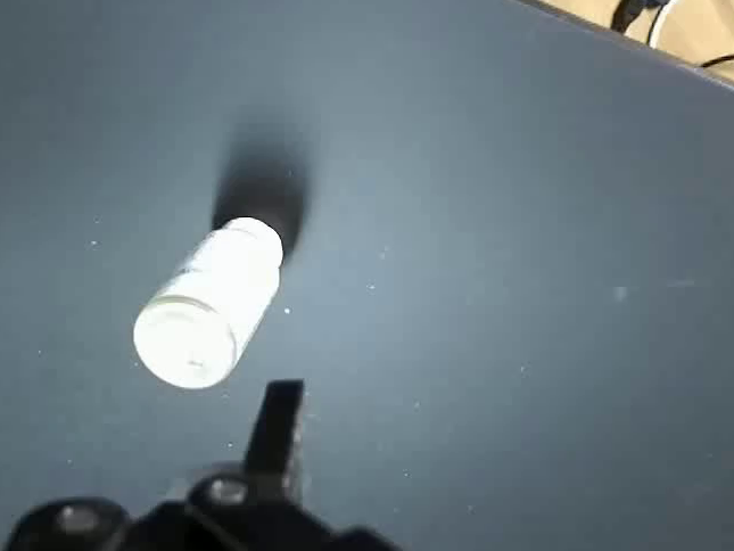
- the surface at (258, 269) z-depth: 438 mm
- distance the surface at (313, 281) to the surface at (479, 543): 222 mm
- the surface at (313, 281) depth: 489 mm
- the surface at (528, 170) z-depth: 443 mm
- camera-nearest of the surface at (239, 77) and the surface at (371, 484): the surface at (239, 77)
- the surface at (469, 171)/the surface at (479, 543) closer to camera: the surface at (469, 171)
